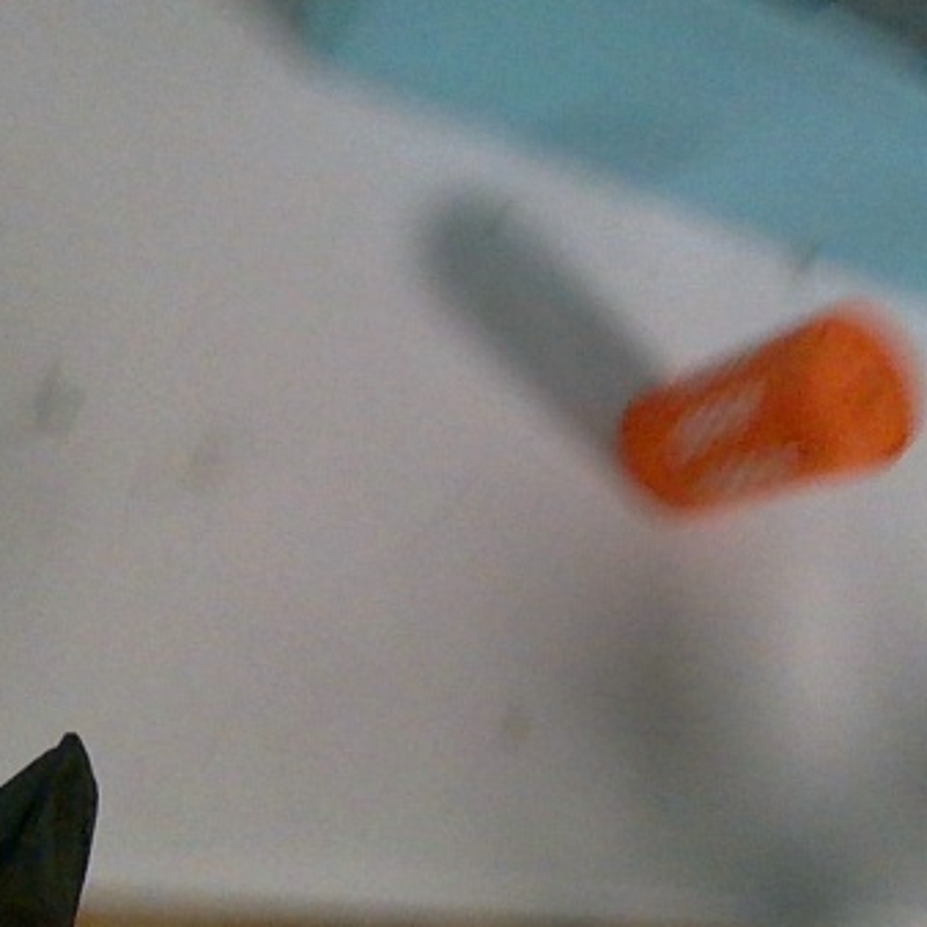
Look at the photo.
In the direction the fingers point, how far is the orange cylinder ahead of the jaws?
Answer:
186 mm.
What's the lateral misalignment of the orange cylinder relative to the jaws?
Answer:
Roughly 96 mm to the right for the orange cylinder.
